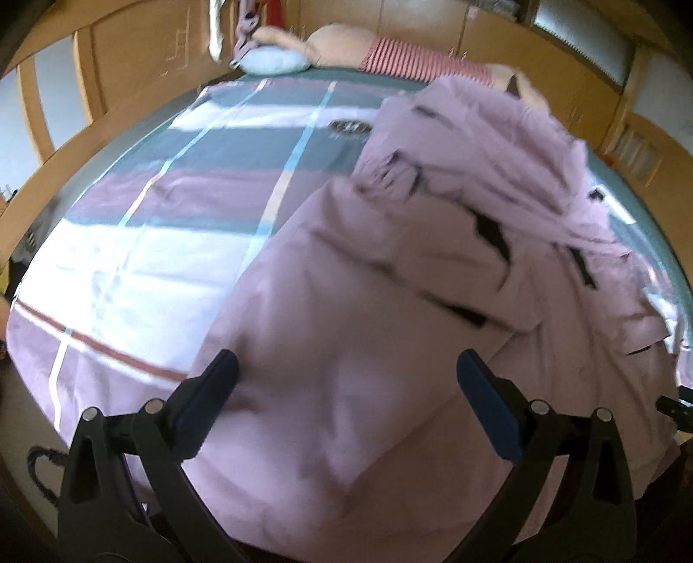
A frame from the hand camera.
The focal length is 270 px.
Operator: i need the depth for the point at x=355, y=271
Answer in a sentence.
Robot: The depth is 165 mm.
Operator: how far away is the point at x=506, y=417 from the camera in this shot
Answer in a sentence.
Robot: I'd estimate 63 mm.
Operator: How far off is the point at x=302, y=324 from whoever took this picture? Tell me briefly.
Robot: Around 140 mm.
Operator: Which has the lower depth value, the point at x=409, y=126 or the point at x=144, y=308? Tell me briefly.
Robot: Closer: the point at x=144, y=308
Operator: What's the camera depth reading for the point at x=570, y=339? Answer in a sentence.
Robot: The camera is 170 mm from the point at x=570, y=339.
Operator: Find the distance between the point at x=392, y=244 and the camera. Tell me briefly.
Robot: Roughly 177 mm.
